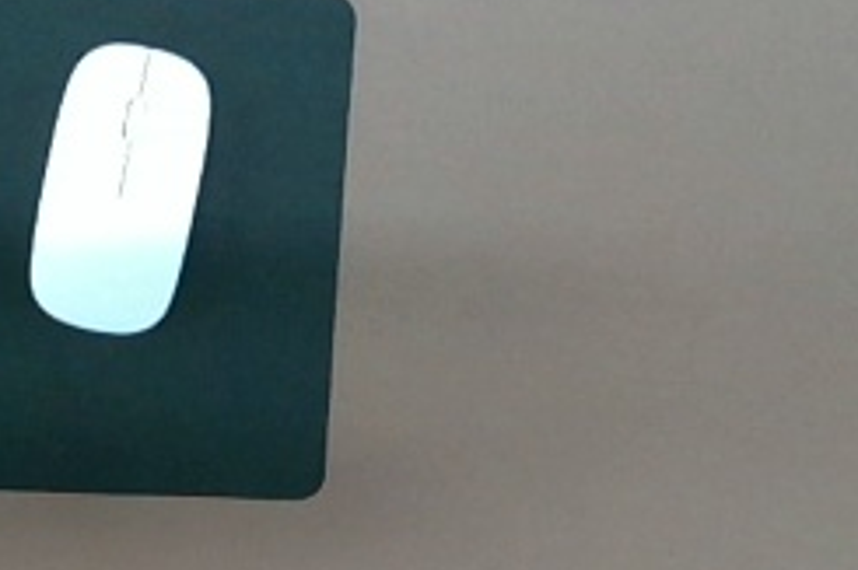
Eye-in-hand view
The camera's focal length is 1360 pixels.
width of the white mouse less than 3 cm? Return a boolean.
false
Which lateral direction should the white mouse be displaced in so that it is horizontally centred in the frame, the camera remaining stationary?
right
